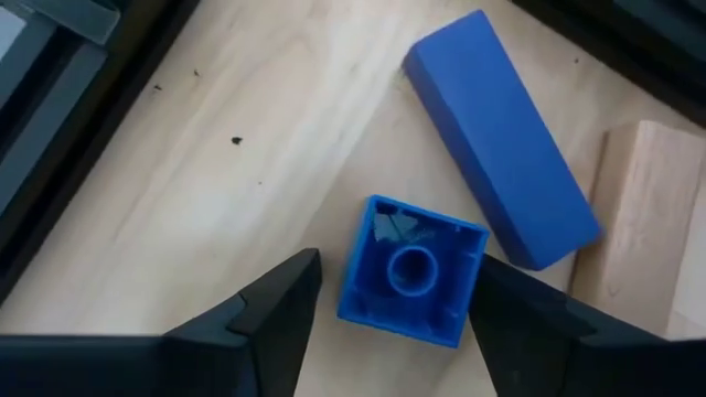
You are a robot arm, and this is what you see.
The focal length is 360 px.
Give me the depth of the small blue cube brick located at (410, 271). Give it in centimetres.

9.4 cm

The longer blue bar located at (502, 137) — depth (centimetres)?

9.9 cm

So how far away from us is the point at (485, 212) in this picture (centimetres)?

10.8 cm

What distance separates the counter located at (277, 132) from the camera (centimetres)?

10.5 cm

